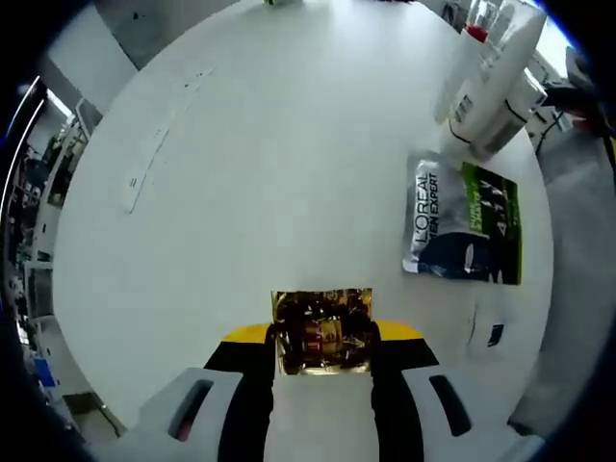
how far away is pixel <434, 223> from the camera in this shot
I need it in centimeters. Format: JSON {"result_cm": 14.6}
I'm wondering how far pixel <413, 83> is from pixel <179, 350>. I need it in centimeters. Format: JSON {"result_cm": 41.6}
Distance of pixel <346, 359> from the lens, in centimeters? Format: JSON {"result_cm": 10.3}
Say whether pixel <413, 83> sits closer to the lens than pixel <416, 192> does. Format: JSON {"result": false}
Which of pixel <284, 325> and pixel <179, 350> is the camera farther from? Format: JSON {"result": "pixel <179, 350>"}
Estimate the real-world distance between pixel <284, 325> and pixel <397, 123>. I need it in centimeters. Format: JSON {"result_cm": 20.9}
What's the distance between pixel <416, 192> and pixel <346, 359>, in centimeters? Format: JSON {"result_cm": 14.0}
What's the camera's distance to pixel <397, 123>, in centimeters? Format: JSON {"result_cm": 17.7}
